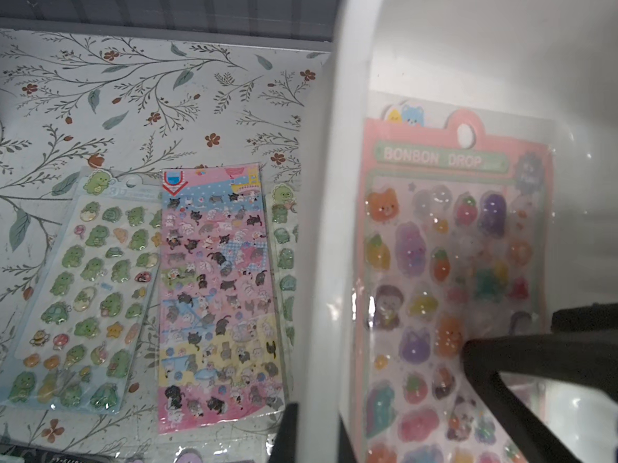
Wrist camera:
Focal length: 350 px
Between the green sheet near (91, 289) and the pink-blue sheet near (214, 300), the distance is 10.4 centimetres.
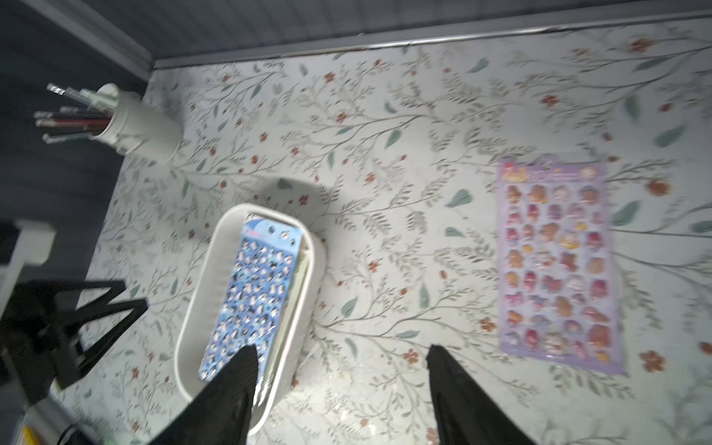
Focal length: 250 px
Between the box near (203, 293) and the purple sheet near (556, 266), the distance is 42.6 centimetres.
